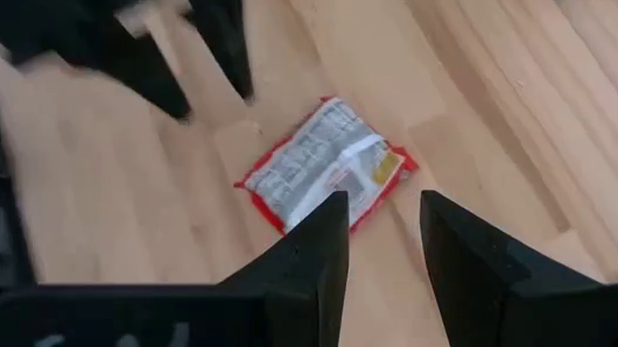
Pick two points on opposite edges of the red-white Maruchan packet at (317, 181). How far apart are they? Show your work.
Actual size ≈ 13.3 cm
Endpoints: (273, 225), (372, 130)
Apparent size = √((372 - 273)² + (225 - 130)²) = 137 px
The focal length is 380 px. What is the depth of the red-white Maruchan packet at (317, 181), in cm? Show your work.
Depth = focal length · actual size / apparent size = 380 · 13.3 / 137 = 36.9 cm
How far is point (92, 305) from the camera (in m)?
0.034
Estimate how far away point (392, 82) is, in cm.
39.1
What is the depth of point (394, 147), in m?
0.374
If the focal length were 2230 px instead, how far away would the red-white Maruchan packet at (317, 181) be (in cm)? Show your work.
Depth = focal length · actual size / apparent size = 2230 · 13.3 / 137 = 216.5 cm
